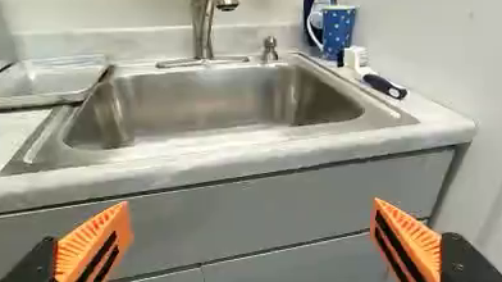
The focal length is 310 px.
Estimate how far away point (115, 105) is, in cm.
77.5
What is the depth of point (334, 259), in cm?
58.7
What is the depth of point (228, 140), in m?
0.47
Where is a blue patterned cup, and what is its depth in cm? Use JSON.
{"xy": [337, 18], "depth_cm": 81.9}
